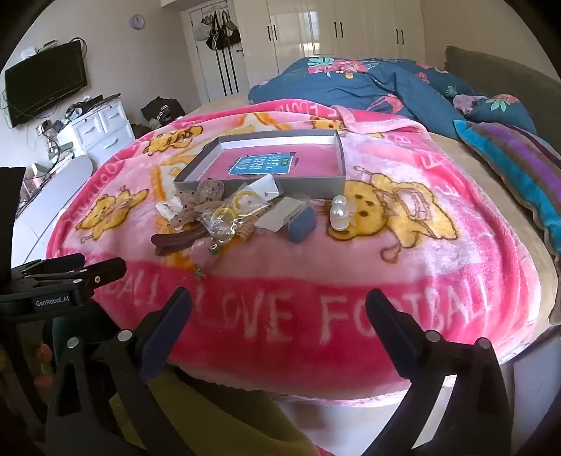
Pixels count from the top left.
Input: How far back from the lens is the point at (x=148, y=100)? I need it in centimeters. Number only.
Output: 179.7
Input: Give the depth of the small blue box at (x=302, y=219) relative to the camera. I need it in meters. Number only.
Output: 0.259
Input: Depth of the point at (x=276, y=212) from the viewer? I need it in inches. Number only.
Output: 11.3
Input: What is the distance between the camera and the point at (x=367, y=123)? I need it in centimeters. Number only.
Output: 51.8
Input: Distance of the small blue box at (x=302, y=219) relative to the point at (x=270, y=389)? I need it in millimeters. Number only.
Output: 201
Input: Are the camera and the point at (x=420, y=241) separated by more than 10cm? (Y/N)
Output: Y
